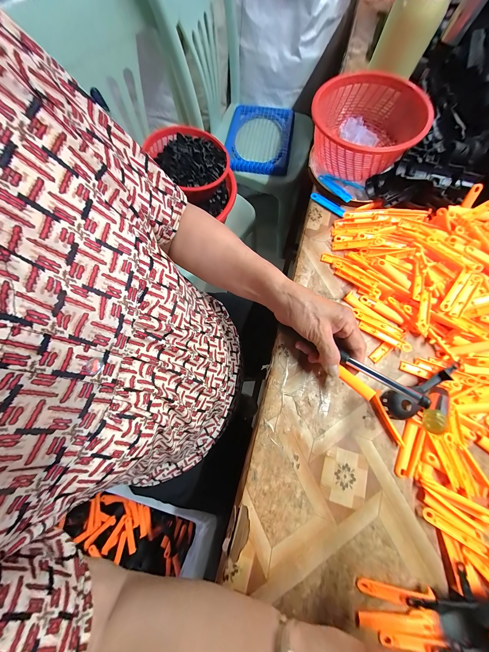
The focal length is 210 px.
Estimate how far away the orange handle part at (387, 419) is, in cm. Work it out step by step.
Endpoints: (375, 391), (401, 447)
Actual span ~ 8.3 cm
Span in pixels = sqrt((401 - 375)**2 + (447 - 391)**2) = 62 px
Distance from the camera = focal length * actual span / span in pixels = 210 * 8.3 / 62 = 28.1 cm
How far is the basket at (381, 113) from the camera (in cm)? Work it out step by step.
Endpoints: (312, 119), (433, 119)
Actual span ~ 21.2 cm
Span in pixels = 433 - 312 = 121 px
Distance from the camera = focal length * actual span / span in pixels = 210 * 21.2 / 121 = 36.8 cm
